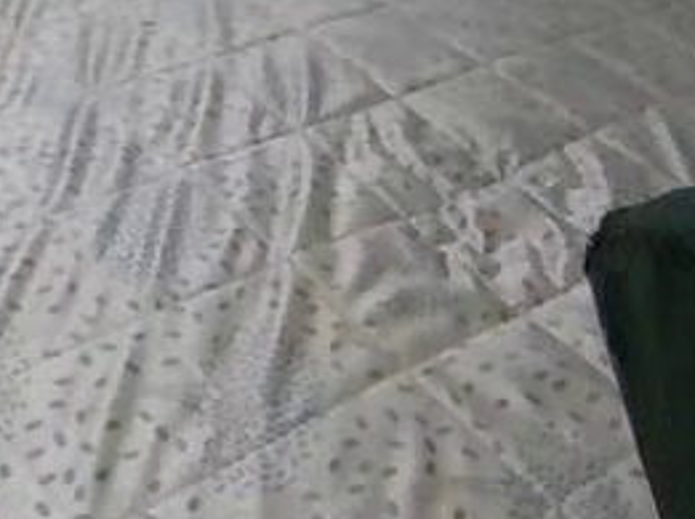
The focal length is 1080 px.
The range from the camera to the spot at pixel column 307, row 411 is 54.1 centimeters.
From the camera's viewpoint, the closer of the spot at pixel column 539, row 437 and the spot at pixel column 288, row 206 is the spot at pixel column 539, row 437.
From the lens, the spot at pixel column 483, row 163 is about 73.2 centimeters away.
